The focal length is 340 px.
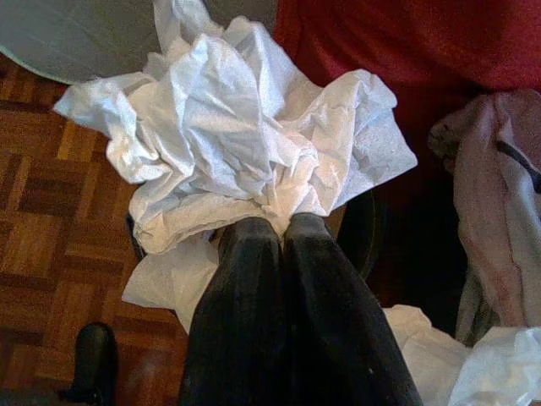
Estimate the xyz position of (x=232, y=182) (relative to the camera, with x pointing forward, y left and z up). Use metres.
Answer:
(0.103, 0.011, 0.005)

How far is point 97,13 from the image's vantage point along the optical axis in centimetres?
55.9

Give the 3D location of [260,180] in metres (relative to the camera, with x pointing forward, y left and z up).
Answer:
(0.101, 0.003, 0.005)

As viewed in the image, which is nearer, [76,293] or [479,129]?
[479,129]

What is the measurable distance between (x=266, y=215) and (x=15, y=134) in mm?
836

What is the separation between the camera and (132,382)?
61.5 cm

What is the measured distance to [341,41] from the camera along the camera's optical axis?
0.321m

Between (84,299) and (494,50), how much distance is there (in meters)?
0.712

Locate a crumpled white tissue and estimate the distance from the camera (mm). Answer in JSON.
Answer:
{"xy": [229, 136], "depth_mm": 95}

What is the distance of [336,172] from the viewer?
11.1cm

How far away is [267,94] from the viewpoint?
0.367 feet

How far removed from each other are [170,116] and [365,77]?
0.218ft

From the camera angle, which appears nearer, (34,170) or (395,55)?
(395,55)

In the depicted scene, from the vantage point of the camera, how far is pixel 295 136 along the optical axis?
0.357 ft

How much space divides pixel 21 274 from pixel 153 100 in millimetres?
738

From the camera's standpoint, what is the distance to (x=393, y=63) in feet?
1.050

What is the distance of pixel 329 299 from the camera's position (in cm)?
6.1

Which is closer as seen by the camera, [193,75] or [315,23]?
[193,75]
